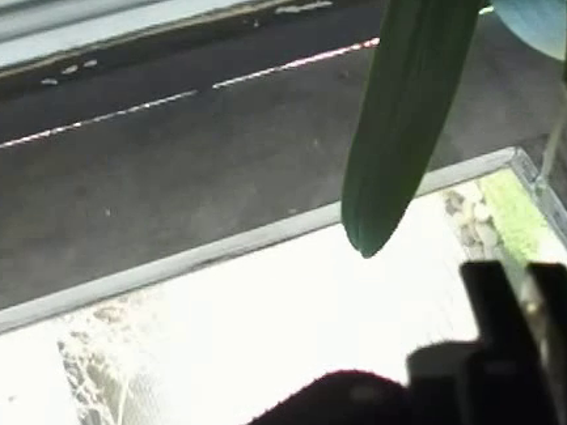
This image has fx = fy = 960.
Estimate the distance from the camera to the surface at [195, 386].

0.283 m

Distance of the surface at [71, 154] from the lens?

0.307 m

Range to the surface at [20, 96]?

0.318 m

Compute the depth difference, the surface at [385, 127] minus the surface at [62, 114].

-0.069 m

